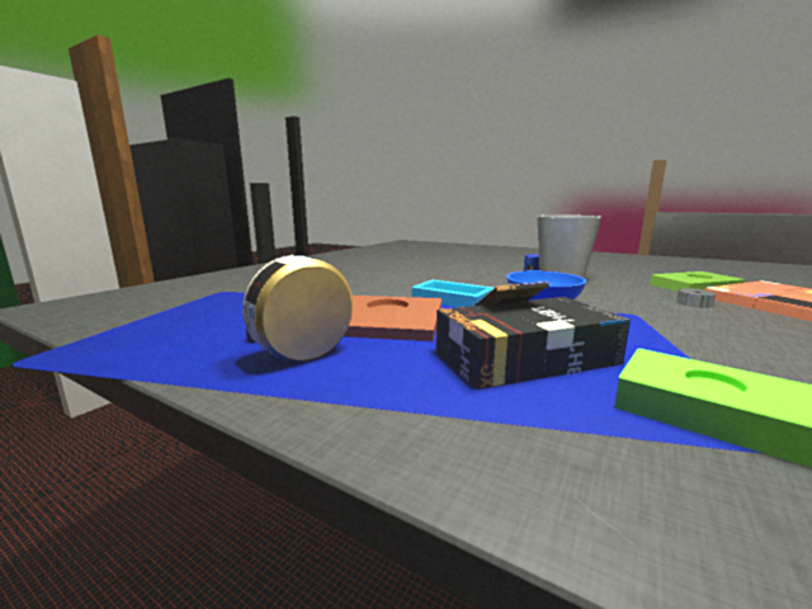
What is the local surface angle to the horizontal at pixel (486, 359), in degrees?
90
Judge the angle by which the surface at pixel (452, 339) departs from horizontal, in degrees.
90
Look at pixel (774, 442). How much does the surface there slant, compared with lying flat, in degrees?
90
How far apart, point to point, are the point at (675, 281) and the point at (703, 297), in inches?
4
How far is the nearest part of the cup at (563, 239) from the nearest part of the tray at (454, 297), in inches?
5
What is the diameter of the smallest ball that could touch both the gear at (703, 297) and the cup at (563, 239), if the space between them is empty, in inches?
5
